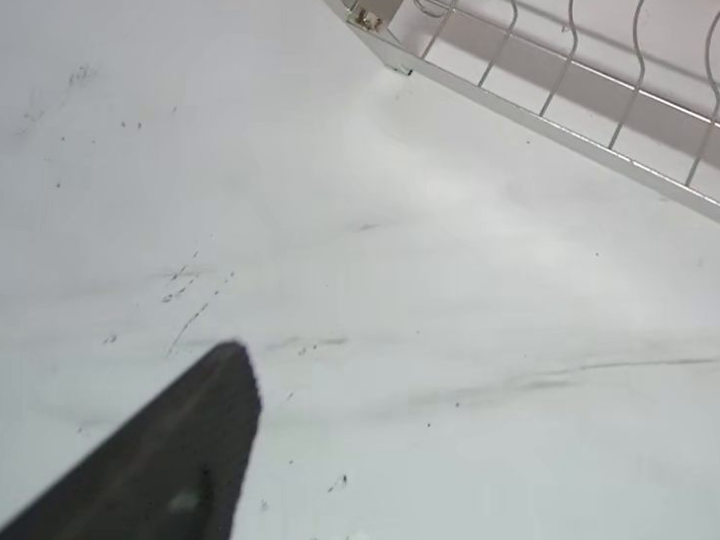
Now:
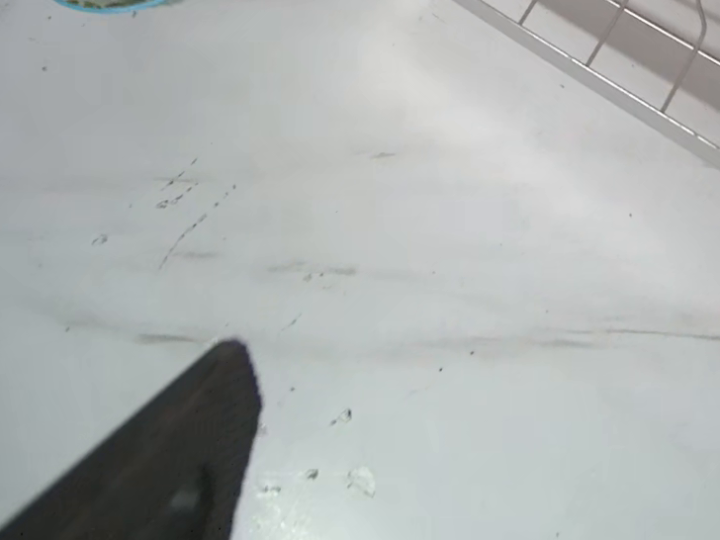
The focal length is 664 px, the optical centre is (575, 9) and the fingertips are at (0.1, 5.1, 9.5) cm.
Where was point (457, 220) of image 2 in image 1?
[436, 278]
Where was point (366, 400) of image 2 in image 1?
[360, 463]
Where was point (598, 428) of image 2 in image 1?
[579, 463]
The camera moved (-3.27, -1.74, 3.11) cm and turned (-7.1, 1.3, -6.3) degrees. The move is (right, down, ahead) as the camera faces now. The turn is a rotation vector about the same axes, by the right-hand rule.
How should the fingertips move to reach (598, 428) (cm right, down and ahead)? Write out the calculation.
Same point in image 1: (579, 463)
Lens distortion: small
With the camera's turn undone = (579, 463) rotated by (7.1, -1.3, 6.3) degrees = (522, 349)
Disparity in y = 349 - 428 = -79 px
Pixels from centre = 349 - 9 = 340 px
Depth = (focal length * move down - pixels from centre * move ahead) / disparity = (664 * (-1.74) - 340 * 3.11) / (-79) = (-1155.36 - 1057.4) / (-79) = -2212.76 / (-79) = 28.0 cm
Right of the camera ≈ 1.0 cm
Down from the camera ≈ 16.5 cm
Offset = (right, down, depth) - fingertips = (1.0, 16.5, 28.0) - (0.1, 5.1, 9.5) = (0.9, 11.4, 18.5) cm
Between the fingers? no
